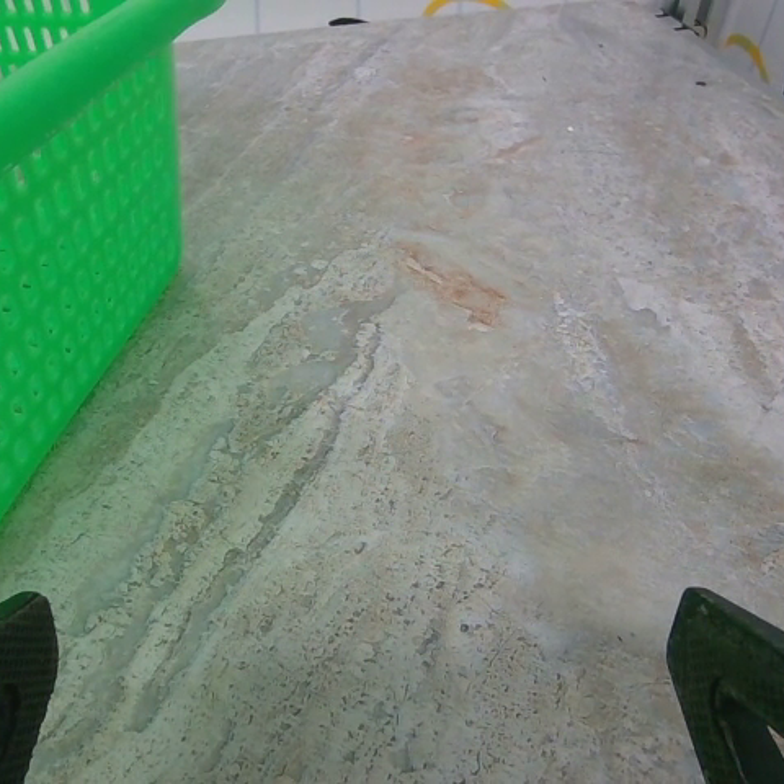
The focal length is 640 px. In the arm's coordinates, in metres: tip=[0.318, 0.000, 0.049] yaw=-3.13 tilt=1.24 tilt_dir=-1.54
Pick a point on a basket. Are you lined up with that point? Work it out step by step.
Basket: pixel (2, 219)
Going straight down, the gripper lands at: (374, 720)
Gap right in the picture ~ -0.073 m
Gap up in the picture ~ 0.077 m
Picture right, in the arm's axes = (cos(yaw), sin(yaw)) = (cos(-3.13), sin(-3.13)) = (-1.000, -0.012)
Picture up, in the arm's axes = (-sin(yaw), cos(yaw)) = (0.012, -1.000)
Move = gap right * picture right + gap up * picture up = -0.073 * (-1.000, -0.012) + 0.077 * (0.012, -1.000) = (0.074, -0.076) m
Goal = tip + move = (0.318, 0.000) + (0.074, -0.076) = (0.392, -0.076) m
Length of the move = sqrt(0.074**2 + (-0.076)**2) = 0.106 m
Lined up (within 0.02 m)? 0.106 >= 0.02, so no
